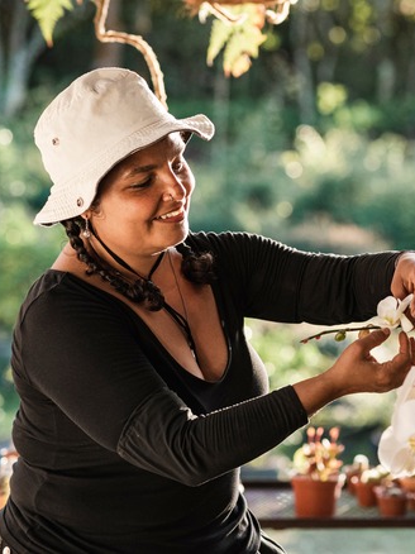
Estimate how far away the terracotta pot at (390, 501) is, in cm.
315.2
